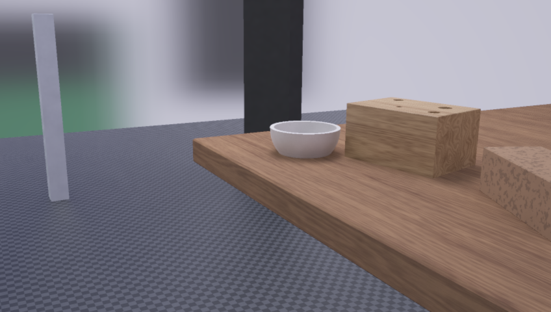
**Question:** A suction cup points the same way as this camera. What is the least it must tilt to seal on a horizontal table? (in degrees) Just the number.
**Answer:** 76

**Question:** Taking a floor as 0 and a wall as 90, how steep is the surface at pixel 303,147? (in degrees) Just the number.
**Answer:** 71

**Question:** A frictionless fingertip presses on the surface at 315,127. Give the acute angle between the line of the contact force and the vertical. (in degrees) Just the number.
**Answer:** 84

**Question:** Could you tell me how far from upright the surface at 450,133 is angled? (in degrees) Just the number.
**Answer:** 0

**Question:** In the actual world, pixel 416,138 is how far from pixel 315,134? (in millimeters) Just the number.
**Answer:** 103

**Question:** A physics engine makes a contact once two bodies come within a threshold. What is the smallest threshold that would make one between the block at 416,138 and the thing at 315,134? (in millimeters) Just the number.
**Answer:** 8

